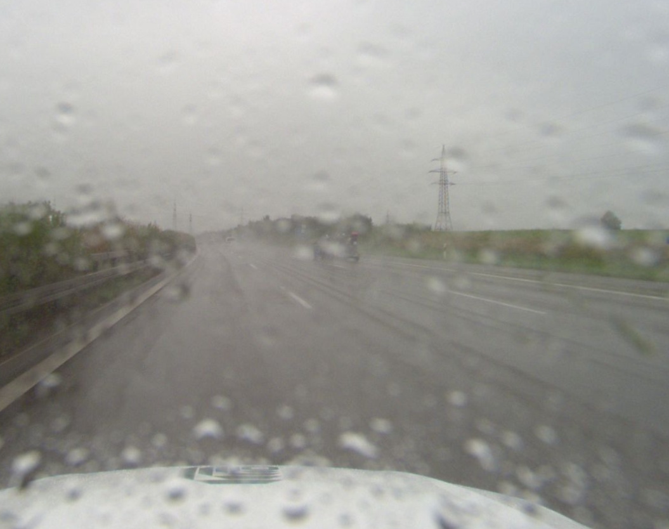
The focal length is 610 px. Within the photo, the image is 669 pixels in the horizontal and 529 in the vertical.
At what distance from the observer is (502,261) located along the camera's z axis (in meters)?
33.3

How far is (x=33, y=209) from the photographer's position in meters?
9.59

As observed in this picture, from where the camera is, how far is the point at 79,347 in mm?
8377

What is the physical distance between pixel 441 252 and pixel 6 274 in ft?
137

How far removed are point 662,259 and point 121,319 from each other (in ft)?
74.3

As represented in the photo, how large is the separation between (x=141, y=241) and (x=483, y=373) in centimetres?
2138

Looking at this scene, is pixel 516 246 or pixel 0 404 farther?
pixel 516 246

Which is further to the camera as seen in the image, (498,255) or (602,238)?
(498,255)

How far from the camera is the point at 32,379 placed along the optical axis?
6351mm

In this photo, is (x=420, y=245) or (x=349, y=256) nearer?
(x=349, y=256)

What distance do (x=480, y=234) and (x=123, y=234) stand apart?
102 feet

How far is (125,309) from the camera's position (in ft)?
42.9

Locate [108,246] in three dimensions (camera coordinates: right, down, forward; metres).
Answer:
(-7.32, -0.56, 18.72)

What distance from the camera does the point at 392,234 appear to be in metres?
67.1

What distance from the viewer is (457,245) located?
47.7 metres

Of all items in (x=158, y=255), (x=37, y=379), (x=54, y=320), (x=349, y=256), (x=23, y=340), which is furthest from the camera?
(x=349, y=256)

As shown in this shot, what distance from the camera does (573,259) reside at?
103 ft

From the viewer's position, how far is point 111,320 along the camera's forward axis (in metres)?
11.0

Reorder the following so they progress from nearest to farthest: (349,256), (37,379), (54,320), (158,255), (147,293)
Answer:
(37,379) → (54,320) → (147,293) → (158,255) → (349,256)

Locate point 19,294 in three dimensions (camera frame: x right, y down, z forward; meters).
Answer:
(-4.65, 0.45, 8.38)

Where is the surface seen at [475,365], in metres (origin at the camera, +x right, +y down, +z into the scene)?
(1.48, 1.11, 7.43)

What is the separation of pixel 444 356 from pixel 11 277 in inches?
248

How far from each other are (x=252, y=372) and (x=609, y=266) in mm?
24502
